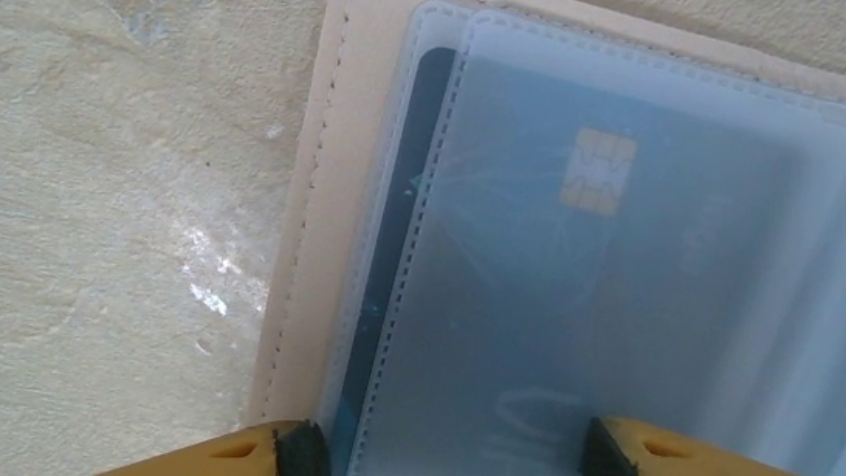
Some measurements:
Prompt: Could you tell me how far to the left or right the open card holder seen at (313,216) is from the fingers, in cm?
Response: Left: 2.2 cm.

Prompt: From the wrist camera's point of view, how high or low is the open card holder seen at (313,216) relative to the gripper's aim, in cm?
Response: Up: 3.0 cm.

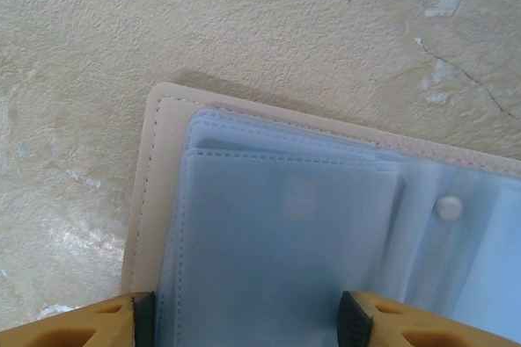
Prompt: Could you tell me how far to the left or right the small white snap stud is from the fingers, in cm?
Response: Right: 5.2 cm.

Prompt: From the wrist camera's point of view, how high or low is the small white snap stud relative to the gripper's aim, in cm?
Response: Up: 2.7 cm.

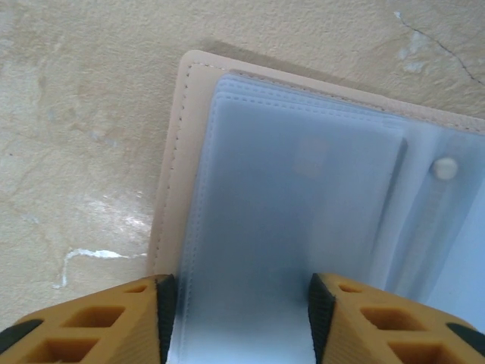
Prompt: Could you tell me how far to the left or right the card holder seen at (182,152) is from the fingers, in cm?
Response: Left: 1.9 cm.

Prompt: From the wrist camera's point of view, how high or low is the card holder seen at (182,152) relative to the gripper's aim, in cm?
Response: Up: 3.8 cm.

